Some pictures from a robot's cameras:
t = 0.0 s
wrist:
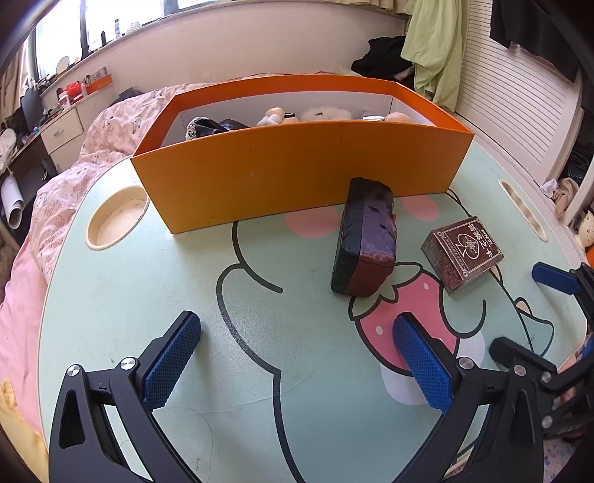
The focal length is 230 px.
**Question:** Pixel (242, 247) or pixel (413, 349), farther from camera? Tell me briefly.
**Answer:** pixel (242, 247)

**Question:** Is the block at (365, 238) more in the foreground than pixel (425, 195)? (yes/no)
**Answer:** Yes

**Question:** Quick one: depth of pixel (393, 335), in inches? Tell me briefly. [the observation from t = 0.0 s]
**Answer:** It's about 4.1 inches away.

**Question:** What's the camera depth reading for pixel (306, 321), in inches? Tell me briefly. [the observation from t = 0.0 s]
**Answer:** Close to 4.4 inches.

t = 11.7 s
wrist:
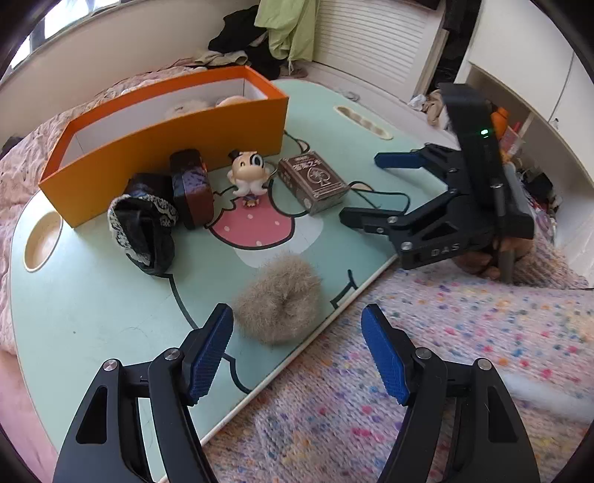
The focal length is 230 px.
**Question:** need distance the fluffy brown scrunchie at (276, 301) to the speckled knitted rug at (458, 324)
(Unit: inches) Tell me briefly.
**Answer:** Around 5.0 inches.

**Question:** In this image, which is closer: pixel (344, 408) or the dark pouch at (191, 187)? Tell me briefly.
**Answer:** Pixel (344, 408), it seems.

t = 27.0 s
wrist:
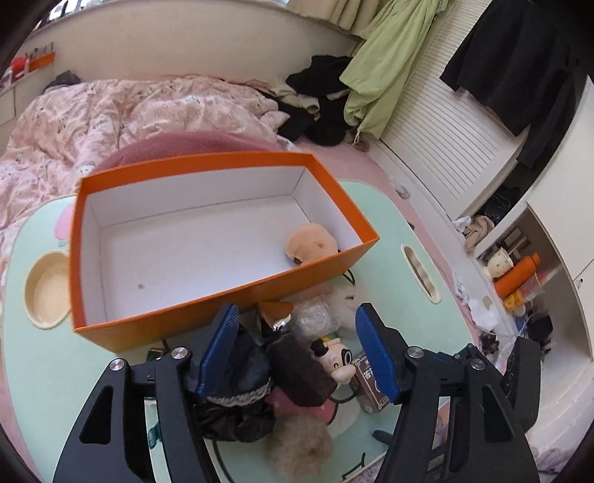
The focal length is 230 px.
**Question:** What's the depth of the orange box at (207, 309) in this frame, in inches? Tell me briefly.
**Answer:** 4.9 inches from the camera.

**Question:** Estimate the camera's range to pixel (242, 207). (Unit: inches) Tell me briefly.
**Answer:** Its depth is about 9.2 inches.

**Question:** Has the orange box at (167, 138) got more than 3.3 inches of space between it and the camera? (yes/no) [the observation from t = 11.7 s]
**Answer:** Yes

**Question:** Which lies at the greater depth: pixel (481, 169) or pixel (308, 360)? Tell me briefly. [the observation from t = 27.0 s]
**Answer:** I'd go with pixel (481, 169).

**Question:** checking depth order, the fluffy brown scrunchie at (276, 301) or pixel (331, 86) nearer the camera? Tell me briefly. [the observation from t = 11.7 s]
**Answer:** The fluffy brown scrunchie at (276, 301), by the look of it.

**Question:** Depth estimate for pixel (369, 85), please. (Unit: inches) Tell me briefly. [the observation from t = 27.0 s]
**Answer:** Roughly 29.2 inches from the viewpoint.

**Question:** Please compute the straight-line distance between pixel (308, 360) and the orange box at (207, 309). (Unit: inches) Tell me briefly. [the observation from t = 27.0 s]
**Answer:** Somewhere around 2.9 inches.

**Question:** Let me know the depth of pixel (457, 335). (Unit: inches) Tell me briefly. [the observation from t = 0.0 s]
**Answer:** Around 4.0 inches.

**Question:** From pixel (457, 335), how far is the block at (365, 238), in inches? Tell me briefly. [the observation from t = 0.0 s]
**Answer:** Approximately 3.3 inches.

